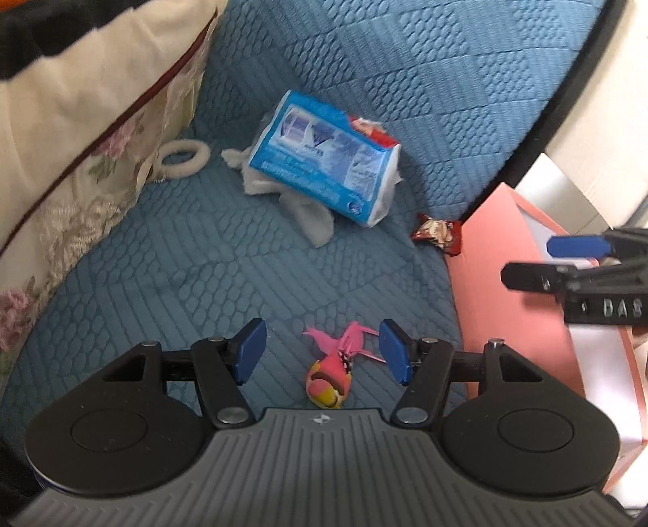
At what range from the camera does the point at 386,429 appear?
55mm

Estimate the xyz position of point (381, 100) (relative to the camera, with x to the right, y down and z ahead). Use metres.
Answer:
(0.062, -0.172, 0.306)

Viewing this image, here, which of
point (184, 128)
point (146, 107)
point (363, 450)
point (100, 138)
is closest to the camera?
point (363, 450)

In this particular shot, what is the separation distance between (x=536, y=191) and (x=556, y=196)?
0.08 meters

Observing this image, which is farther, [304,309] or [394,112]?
[394,112]

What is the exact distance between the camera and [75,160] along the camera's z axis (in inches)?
5.39

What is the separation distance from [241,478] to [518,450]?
53mm

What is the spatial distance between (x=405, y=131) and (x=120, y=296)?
332mm

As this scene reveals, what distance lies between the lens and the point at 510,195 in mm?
301

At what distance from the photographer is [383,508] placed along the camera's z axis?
3.5cm

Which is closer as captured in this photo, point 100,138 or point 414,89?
point 100,138

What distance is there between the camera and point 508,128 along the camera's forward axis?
28.6cm

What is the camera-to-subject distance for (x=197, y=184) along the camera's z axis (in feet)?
0.92

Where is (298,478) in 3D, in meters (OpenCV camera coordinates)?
(-0.005, 0.039, 0.042)

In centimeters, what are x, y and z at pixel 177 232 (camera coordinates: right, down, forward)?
(-12.7, -1.8, 23.7)

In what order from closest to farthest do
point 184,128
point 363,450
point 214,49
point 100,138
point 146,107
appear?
point 363,450, point 100,138, point 146,107, point 214,49, point 184,128

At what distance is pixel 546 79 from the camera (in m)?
0.23

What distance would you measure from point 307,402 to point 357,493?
177mm

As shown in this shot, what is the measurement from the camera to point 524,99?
260 mm

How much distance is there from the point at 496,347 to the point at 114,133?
265 millimetres

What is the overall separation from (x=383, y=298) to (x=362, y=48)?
0.847 ft

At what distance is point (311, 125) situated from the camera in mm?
303
